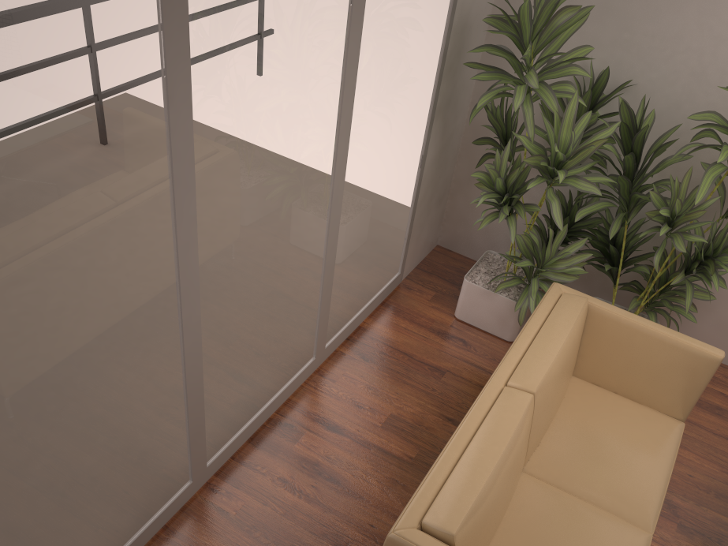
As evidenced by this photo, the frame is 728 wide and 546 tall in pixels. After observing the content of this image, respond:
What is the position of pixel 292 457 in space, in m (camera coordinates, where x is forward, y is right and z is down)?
(3.42, -0.36, 0.92)

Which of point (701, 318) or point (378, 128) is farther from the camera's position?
point (701, 318)

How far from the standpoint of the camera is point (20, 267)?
5.86ft

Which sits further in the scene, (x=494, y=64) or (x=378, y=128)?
(x=494, y=64)

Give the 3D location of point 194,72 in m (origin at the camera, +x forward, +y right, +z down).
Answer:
(2.10, -0.50, -0.59)

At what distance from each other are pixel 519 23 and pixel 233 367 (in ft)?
6.73

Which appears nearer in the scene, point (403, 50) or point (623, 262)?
point (403, 50)

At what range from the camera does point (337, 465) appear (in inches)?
134

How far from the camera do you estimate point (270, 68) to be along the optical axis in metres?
2.43

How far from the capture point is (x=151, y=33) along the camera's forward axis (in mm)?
1896

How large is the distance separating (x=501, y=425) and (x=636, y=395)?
118cm

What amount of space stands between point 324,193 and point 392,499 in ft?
4.86

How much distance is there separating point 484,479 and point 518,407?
41 cm

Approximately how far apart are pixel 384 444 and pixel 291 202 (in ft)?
4.59

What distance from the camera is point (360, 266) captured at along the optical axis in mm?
3914

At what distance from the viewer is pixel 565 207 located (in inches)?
165

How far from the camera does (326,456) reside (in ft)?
11.3

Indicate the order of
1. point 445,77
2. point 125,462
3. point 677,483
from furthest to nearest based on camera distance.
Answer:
point 445,77, point 677,483, point 125,462

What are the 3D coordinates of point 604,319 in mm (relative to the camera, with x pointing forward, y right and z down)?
(3402, 1178, 227)

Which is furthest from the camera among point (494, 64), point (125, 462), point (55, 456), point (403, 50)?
point (494, 64)

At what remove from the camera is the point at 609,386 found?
3.51 meters

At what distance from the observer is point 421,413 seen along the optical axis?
3.76 m

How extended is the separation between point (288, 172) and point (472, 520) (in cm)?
149
